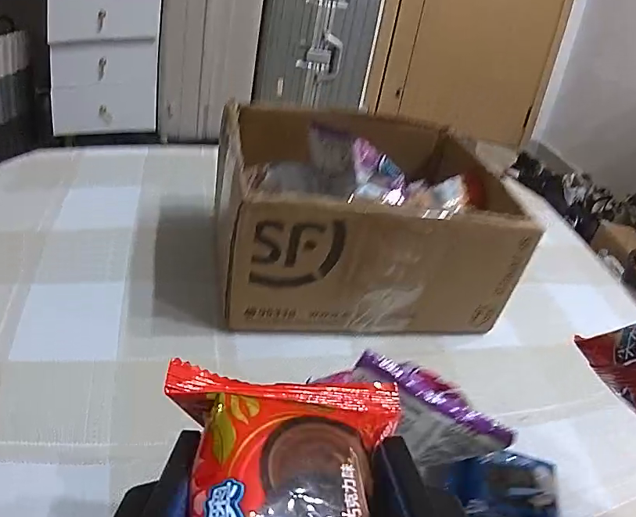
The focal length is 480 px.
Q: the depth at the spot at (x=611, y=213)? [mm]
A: 2019 mm
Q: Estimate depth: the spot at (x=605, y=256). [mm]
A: 1603 mm
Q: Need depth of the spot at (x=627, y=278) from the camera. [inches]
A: 42.7 in
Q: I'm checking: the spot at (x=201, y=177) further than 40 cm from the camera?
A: Yes
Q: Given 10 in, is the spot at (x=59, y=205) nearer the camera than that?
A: No
